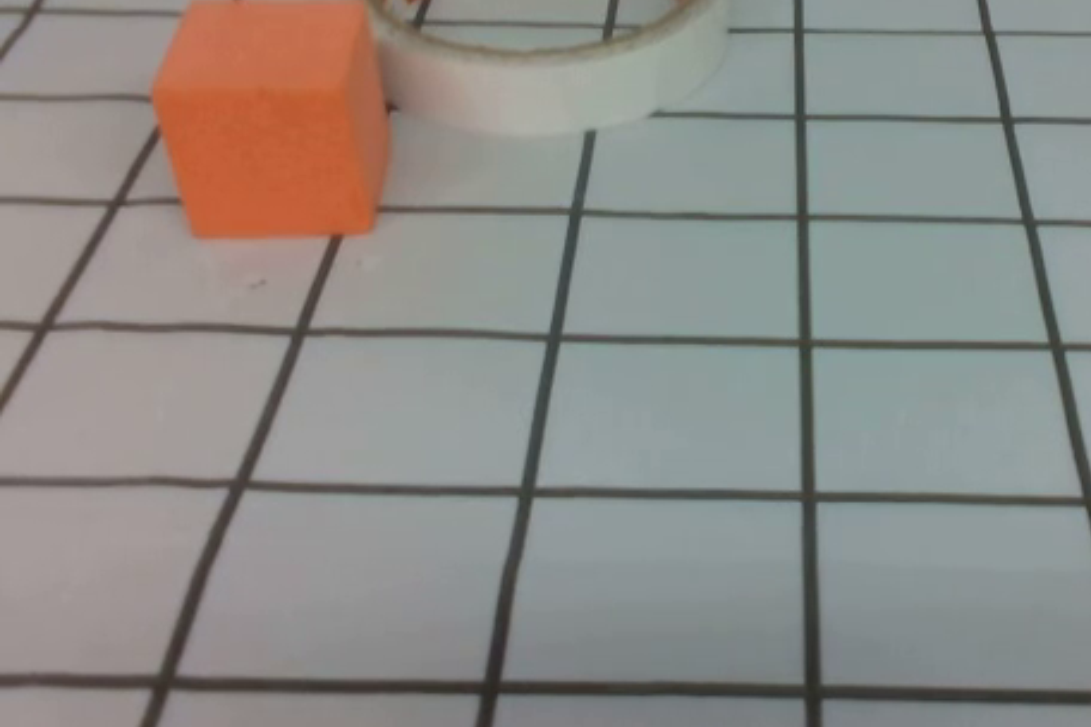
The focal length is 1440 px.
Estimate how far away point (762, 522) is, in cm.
23.5
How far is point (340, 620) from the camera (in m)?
0.217
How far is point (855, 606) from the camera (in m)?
0.223
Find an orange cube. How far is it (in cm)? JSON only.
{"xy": [271, 115], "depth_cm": 26.6}
